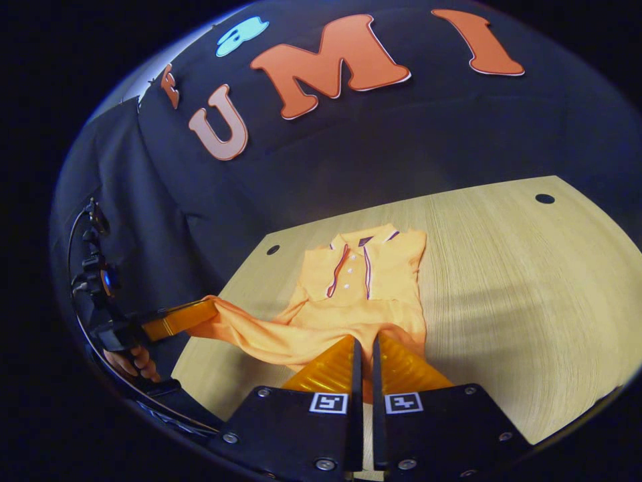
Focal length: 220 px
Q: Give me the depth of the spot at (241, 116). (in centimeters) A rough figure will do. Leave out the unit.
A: 52
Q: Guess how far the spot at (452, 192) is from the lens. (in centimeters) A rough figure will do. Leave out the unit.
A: 52
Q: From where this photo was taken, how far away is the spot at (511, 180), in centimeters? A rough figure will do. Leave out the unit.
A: 42
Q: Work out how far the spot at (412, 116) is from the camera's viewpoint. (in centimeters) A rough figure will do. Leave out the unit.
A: 40
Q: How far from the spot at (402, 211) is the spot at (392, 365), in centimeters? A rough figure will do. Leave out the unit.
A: 53
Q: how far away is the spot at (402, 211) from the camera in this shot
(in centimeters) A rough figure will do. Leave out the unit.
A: 55
